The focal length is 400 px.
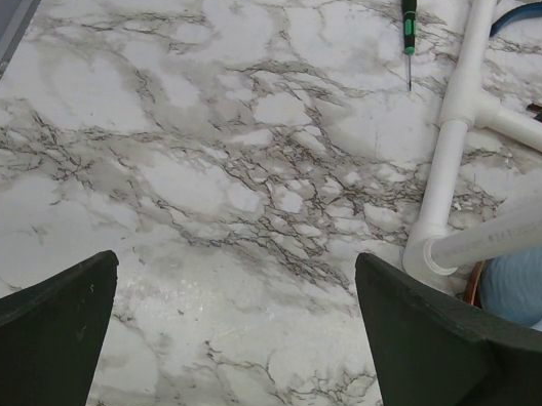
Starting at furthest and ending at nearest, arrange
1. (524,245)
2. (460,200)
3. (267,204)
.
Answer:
(460,200) → (267,204) → (524,245)

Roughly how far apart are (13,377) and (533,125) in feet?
1.600

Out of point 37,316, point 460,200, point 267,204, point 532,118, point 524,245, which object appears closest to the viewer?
point 37,316

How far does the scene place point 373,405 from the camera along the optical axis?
1.095 ft

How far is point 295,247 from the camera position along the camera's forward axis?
367 mm

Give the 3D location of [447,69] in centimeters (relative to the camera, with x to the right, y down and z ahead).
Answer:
(20.1, -15.3, 46.9)

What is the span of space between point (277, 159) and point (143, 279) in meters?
0.167

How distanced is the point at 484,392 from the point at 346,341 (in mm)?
294

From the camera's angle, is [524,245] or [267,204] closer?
[524,245]

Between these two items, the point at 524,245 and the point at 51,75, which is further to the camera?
the point at 51,75

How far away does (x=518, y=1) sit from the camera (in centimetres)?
53.3

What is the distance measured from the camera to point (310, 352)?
1.111 feet

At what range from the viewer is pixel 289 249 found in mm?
365

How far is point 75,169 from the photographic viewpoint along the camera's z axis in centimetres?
35.3

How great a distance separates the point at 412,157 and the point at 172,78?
25.7 centimetres

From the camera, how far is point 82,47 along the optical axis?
0.395 metres

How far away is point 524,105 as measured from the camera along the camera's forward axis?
0.472 meters

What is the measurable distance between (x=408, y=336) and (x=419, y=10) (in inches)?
19.45

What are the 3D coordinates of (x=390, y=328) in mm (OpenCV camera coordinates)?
(33, 35, 113)

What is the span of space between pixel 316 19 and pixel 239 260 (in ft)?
0.952

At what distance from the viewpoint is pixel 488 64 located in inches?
19.01

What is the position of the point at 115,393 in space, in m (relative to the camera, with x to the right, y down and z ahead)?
(-0.120, 0.147, 0.301)

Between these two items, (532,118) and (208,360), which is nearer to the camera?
(208,360)
